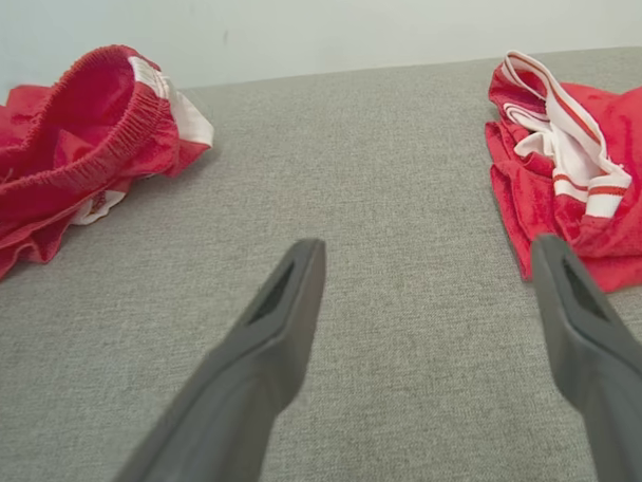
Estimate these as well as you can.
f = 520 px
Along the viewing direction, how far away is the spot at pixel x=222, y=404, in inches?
3.1 inches
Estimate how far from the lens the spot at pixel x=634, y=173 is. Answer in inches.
8.9 inches
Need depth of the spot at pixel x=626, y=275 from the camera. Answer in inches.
7.9 inches
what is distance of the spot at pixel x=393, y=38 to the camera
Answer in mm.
615 millimeters
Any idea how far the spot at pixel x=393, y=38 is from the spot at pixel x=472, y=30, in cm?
9.9 centimeters
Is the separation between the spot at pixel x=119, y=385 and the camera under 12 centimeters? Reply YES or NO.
NO
